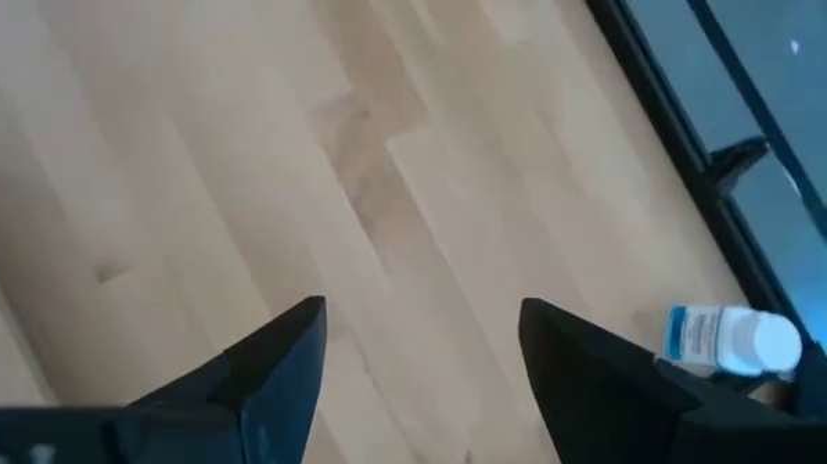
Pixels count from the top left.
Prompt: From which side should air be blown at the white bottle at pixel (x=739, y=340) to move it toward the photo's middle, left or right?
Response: right

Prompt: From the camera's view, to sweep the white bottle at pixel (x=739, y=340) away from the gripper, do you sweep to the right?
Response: yes

